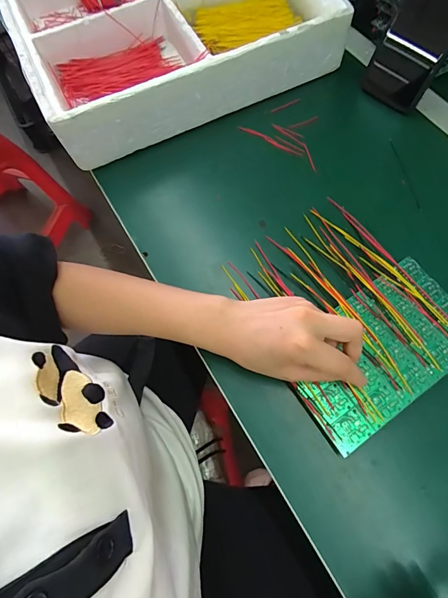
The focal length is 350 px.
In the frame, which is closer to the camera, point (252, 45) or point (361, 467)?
point (361, 467)

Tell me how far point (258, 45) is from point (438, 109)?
0.776 ft

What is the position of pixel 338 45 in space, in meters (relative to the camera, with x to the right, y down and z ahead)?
(0.147, -0.325, 0.415)

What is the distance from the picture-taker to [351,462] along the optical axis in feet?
0.99

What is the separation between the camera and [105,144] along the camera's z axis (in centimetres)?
40.6

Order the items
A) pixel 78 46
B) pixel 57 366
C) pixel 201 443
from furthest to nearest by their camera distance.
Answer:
pixel 201 443, pixel 78 46, pixel 57 366

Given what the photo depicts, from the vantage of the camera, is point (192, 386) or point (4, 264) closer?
point (4, 264)

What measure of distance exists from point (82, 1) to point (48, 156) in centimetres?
110.3

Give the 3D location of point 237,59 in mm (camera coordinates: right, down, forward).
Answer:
(16, -270, 374)

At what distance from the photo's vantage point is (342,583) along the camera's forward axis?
11.10 inches

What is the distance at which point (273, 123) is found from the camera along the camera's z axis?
43.6 cm

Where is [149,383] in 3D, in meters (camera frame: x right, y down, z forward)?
(-0.097, 0.110, 0.481)

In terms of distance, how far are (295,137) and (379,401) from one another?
0.31 m

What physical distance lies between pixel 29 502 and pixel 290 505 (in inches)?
7.96

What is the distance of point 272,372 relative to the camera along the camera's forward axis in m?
0.30

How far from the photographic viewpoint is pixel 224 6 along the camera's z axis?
0.44 meters

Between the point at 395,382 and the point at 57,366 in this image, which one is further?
the point at 395,382

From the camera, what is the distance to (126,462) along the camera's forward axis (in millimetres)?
243

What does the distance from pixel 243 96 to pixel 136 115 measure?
0.14m

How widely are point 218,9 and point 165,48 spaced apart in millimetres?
88

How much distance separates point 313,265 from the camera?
35.6 centimetres

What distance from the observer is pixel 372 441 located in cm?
30.7

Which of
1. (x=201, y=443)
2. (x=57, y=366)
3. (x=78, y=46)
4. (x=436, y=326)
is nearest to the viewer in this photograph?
(x=57, y=366)
